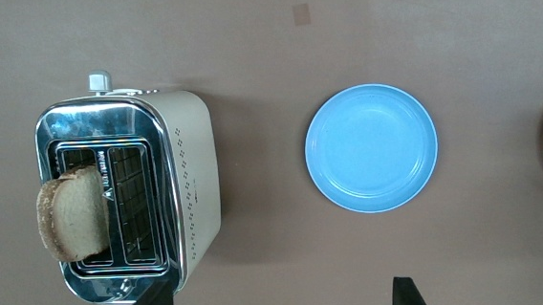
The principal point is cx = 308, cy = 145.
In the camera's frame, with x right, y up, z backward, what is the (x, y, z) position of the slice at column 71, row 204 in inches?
-10.0, -2.5, -15.5
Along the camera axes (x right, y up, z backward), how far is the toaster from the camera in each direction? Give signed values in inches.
-6.9, 0.2, -15.8
